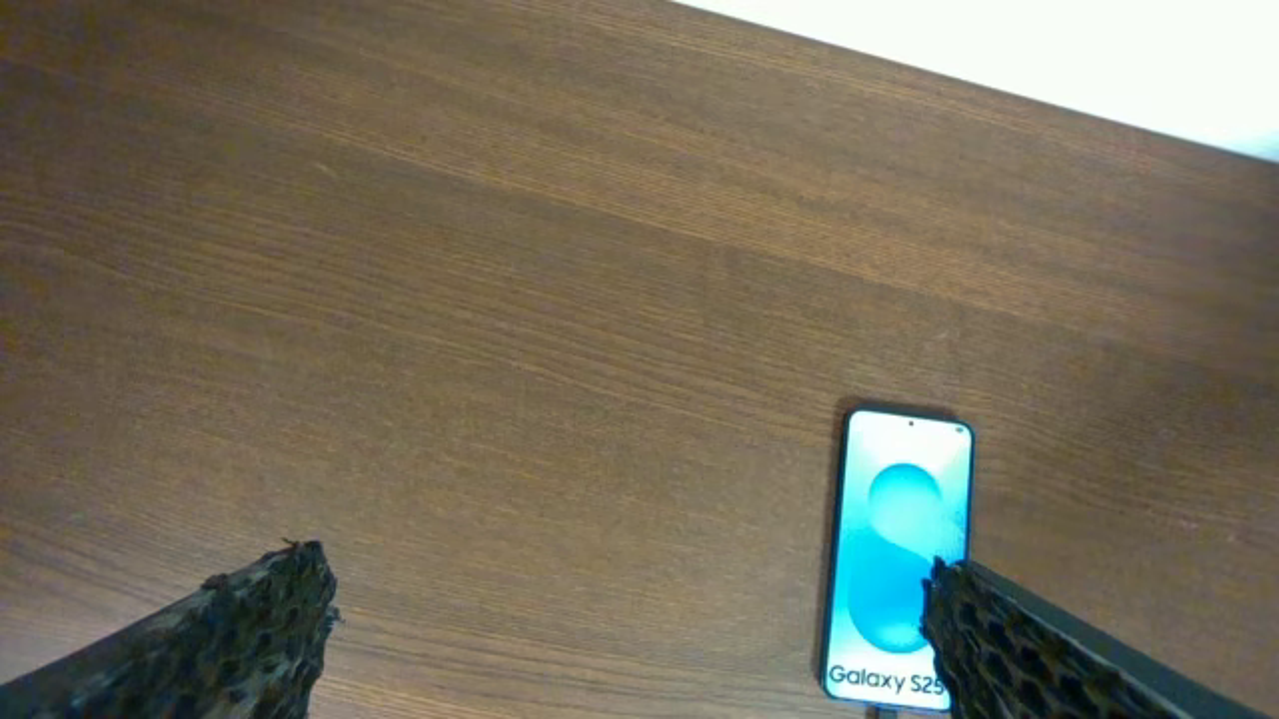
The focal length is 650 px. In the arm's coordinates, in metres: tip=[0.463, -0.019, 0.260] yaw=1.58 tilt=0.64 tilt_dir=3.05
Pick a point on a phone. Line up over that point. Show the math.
Phone: at (904, 502)
Spot straight below the gripper: (600, 509)
Error right in the image ~ 0.171 m
Error up in the image ~ 0.004 m
Image right, in the arm's axes = (cos(yaw), sin(yaw)) = (cos(1.58), sin(1.58)) = (-0.009, 1.000)
Image up, in the arm's axes = (-sin(yaw), cos(yaw)) = (-1.000, -0.009)
Move = error right * image right + error up * image up = 0.171 * (-0.009, 1.000) + 0.004 * (-1.000, -0.009) = (-0.006, 0.171) m
New position = tip + move = (0.463, -0.019) + (-0.006, 0.171) = (0.457, 0.152) m
Distance to move = sqrt((-0.006)**2 + 0.171**2) = 0.171 m
Lined up already (within 0.02 m)? 0.171 >= 0.02, so no
